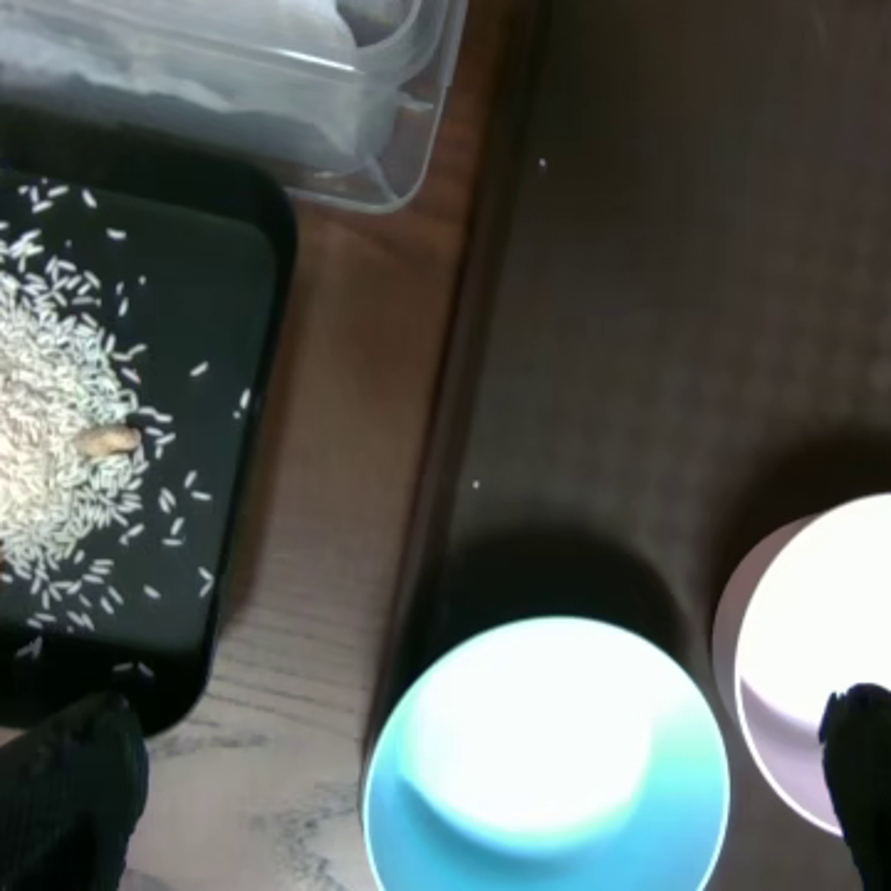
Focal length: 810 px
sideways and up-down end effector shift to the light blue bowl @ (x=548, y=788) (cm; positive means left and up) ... [-2.6, -17.1]
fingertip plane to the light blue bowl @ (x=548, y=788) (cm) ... 14.0
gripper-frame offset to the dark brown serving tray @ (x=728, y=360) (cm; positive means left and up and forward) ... [-9.9, -3.7, 23.0]
